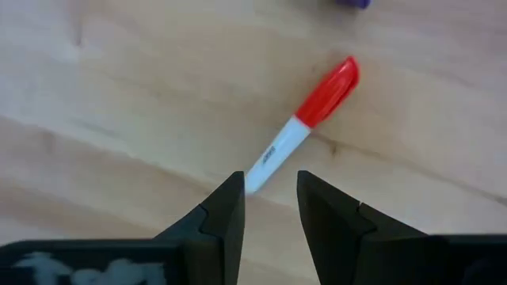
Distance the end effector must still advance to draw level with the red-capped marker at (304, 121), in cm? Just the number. 2.6
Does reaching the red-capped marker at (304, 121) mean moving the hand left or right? right
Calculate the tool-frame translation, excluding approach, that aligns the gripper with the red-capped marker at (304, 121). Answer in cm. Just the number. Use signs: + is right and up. [1.5, 2.1]
